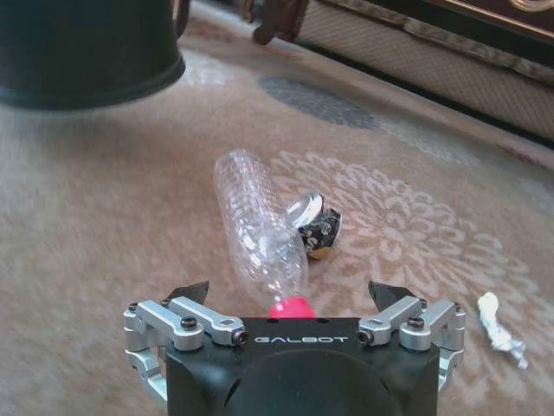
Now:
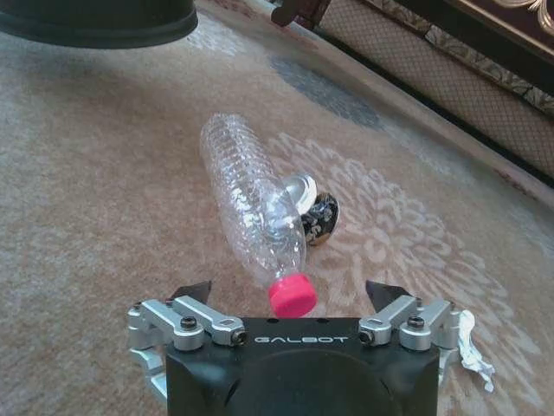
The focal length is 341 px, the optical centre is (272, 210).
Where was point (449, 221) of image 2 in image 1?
[459, 207]
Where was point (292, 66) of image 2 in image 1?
[280, 83]
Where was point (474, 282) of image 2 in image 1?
[493, 263]
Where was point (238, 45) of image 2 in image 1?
[226, 73]
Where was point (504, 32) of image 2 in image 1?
[478, 16]
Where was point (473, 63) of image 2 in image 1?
[456, 45]
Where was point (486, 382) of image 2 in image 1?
[519, 360]
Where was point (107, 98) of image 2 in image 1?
[118, 151]
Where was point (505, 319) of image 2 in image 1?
[530, 294]
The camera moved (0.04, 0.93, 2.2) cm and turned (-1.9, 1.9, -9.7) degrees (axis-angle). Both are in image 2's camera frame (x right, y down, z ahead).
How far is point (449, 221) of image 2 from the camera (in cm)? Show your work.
Match in image 1: (459, 207)
Lens distortion: small
With the camera's turn undone = (459, 207) rotated by (1.9, -1.9, 9.7) degrees = (443, 226)
Shift in x = 443 - 449 = -6 px, too small to triangulate
Estimated depth ≈ 60.8 cm
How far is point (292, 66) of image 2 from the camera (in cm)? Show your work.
Match in image 1: (280, 83)
Lens distortion: small
With the camera's turn undone = (280, 83) rotated by (1.9, -1.9, 9.7) degrees = (291, 72)
Shift in y = 72 - 66 = 6 px, too small to triangulate
Estimated depth ≈ 97.5 cm
